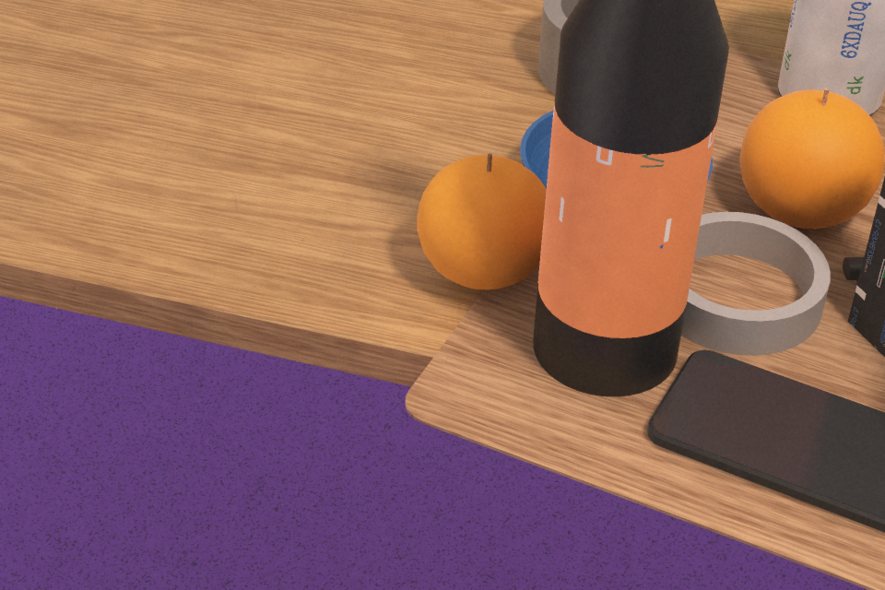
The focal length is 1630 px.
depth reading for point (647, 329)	0.80 m.
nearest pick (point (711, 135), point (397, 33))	Point (711, 135).
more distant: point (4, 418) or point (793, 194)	Point (4, 418).
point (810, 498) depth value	0.77 m.
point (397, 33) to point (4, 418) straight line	1.10 m.
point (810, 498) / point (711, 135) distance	0.18 m.
